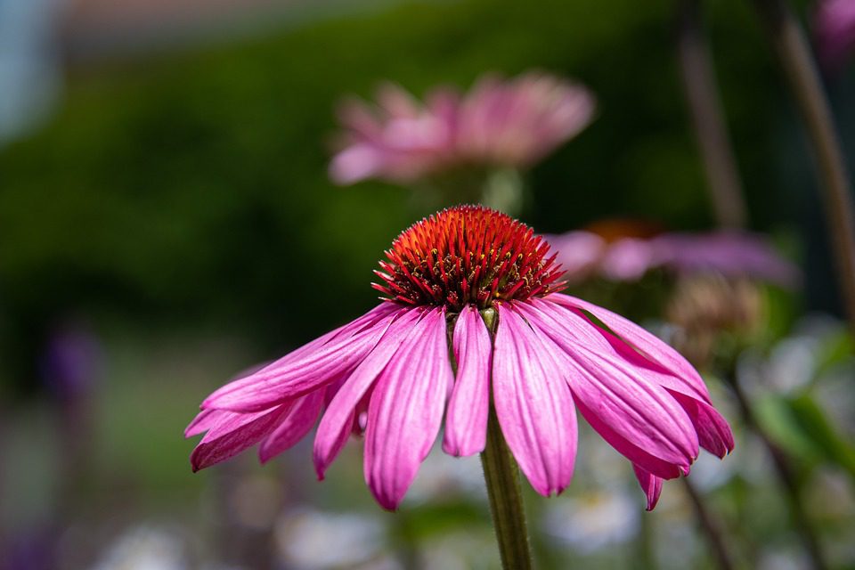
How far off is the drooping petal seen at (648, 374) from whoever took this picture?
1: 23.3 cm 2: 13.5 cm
1
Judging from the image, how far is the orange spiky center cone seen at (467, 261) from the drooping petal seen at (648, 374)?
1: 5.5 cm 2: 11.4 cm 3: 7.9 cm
1
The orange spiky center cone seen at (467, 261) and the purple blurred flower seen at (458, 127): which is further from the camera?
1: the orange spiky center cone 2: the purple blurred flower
2
